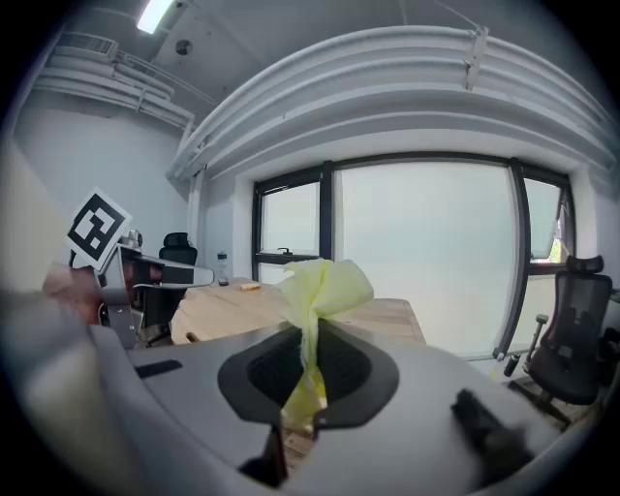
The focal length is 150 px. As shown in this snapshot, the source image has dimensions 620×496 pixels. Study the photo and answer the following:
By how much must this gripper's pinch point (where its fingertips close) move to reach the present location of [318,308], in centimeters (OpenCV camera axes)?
(1.1, -1.0, -0.6)

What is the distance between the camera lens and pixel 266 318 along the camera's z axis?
1.873 feet

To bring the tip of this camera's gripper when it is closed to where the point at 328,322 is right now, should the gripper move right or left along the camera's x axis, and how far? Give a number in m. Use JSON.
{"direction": "right", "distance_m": 0.019}

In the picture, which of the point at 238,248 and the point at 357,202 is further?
the point at 238,248

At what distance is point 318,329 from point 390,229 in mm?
1159

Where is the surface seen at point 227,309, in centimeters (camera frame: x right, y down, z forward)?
(-41.2, 29.7, 61.8)

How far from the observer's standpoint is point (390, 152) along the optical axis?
959 millimetres

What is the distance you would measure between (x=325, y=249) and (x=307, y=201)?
525 mm

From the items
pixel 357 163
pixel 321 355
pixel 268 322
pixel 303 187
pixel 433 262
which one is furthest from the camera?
pixel 303 187

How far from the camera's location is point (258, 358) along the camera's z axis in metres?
0.06

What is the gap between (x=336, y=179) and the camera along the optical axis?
4.103 ft

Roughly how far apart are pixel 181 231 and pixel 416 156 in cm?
278.5

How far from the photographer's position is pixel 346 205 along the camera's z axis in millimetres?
1228

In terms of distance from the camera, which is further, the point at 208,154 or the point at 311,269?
the point at 208,154

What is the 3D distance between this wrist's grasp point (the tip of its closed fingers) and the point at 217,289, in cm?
105.3

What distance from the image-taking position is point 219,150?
1.14 meters

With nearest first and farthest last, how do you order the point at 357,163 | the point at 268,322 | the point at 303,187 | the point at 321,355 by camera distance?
the point at 321,355, the point at 268,322, the point at 357,163, the point at 303,187

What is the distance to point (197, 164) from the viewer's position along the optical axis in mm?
1339

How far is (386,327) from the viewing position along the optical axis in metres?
0.47

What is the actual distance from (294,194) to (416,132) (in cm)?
116.8

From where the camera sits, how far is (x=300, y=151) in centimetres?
104.2

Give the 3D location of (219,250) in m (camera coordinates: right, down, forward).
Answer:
(-1.094, 0.027, 1.551)

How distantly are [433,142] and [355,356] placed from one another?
1.32 metres

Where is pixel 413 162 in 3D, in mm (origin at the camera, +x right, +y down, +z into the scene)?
(807, -689, 936)

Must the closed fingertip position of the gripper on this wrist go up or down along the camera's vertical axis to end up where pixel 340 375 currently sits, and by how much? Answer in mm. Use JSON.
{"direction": "down", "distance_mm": 26}

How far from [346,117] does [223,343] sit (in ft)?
4.21

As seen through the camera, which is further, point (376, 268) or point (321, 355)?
point (376, 268)
